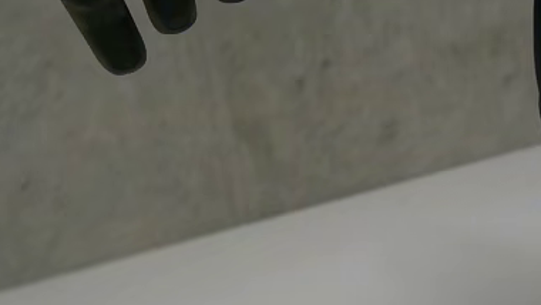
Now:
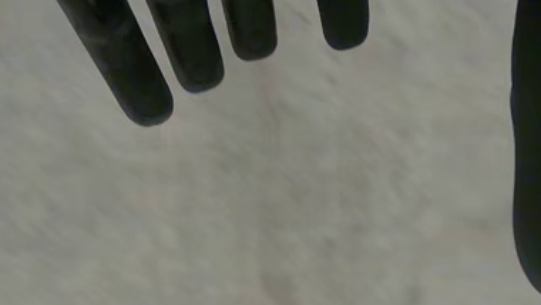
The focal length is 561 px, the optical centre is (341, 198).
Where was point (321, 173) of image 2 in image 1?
[280, 7]
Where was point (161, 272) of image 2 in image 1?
[127, 128]
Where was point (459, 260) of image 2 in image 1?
[435, 90]
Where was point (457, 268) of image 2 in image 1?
[434, 99]
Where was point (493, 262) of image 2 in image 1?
[470, 90]
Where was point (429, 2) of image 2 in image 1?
out of view
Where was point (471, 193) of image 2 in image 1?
[443, 17]
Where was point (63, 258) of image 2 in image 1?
[19, 122]
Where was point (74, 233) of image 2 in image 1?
[25, 93]
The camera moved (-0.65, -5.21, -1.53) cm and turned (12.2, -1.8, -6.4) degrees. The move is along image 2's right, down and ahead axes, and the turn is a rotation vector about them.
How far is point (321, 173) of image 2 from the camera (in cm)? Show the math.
In image 1: (280, 7)
Lens distortion: small
Without the rotation = (280, 7) rotated by (-12.2, 1.8, 6.4) degrees = (314, 129)
Disparity in y = 129 - 173 = -44 px
Pixels from centre = 129 - 198 = -69 px
Depth = (focal length * move down - pixels from centre * move ahead) / disparity = (561 * (-5.21) - (-69) * (-1.53)) / (-44) = (-2922.81 - 105.57) / (-44) = -3028.38 / (-44) = 68.8 cm
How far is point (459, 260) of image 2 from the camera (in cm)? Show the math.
In image 1: (435, 90)
Lens distortion: small
Without the rotation = (435, 90) rotated by (-12.2, 1.8, 6.4) degrees = (456, 222)
Disparity in y = 222 - 260 = -38 px
Pixels from centre = 222 - 198 = 24 px
Depth = (focal length * move down - pixels from centre * move ahead) / disparity = (561 * (-5.21) - 24 * (-1.53)) / (-38) = (-2922.81 - (-36.72)) / (-38) = -2886.09 / (-38) = 75.9 cm
